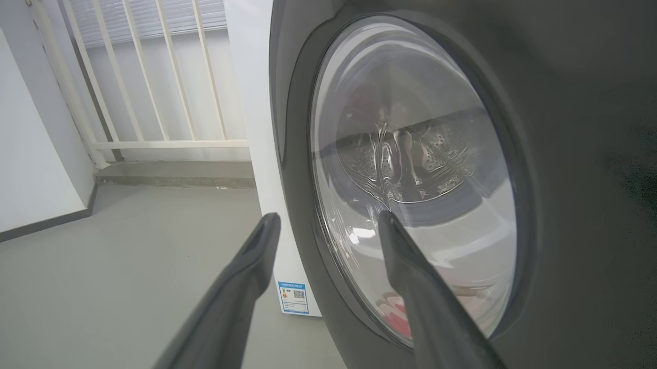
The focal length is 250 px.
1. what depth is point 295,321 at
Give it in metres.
It's about 0.615 m away.
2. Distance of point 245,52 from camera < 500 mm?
Yes.
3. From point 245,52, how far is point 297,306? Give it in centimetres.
That's roughly 57.5 cm.
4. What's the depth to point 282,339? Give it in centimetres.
I'd say 57.4 cm.
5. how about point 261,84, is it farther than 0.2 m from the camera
Yes.
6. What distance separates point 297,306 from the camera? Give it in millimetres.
Depth: 622 mm.
